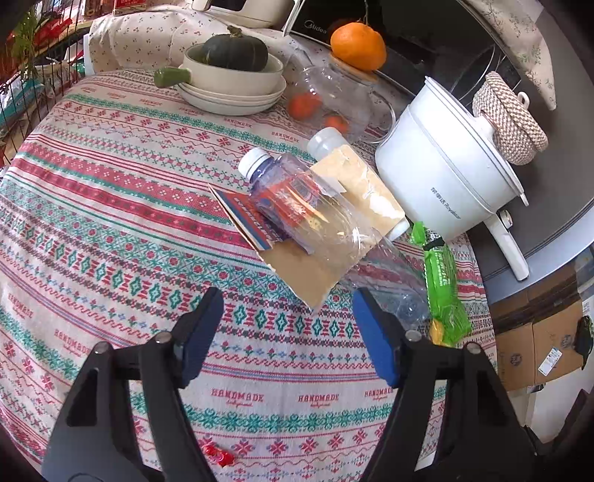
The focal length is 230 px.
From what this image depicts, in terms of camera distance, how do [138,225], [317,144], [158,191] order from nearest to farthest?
[138,225], [158,191], [317,144]

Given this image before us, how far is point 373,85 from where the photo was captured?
26.0 centimetres

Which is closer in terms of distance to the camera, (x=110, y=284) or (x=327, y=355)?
(x=110, y=284)

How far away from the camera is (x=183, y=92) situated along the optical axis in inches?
9.45

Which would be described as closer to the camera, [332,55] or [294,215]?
[294,215]

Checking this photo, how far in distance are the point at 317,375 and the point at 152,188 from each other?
0.23 meters

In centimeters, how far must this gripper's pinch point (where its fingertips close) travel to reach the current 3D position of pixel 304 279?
6.1

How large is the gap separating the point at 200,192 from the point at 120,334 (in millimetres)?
149

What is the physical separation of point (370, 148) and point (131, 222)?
1.249 ft

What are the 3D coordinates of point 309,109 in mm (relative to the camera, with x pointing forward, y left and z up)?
(312, -34, 191)

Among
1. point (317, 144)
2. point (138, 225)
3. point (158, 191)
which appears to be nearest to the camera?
point (138, 225)

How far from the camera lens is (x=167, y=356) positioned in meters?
0.06

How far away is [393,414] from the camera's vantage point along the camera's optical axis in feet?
0.14

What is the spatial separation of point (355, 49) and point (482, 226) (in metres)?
0.53

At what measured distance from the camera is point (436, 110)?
0.670 feet

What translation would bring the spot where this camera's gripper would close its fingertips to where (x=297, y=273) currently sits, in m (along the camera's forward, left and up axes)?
(0.057, -0.008, 0.002)

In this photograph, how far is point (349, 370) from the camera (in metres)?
0.18

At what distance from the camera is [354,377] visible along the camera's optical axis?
0.582ft

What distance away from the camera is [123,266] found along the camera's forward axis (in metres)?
0.15

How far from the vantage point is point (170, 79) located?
7.87 inches

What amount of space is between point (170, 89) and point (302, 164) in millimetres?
268

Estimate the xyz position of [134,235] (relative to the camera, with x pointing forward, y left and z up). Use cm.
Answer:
(16.4, 13.2, -0.1)

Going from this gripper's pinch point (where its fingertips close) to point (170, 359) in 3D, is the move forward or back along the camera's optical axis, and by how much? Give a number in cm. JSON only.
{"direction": "back", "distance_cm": 6.9}

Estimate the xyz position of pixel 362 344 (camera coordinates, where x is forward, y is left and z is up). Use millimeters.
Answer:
(196, -73, -108)

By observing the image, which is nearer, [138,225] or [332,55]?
[138,225]

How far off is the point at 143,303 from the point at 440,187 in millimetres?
337

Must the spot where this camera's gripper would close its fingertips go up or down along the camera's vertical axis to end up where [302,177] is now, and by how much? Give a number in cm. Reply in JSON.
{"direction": "up", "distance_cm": 8.3}
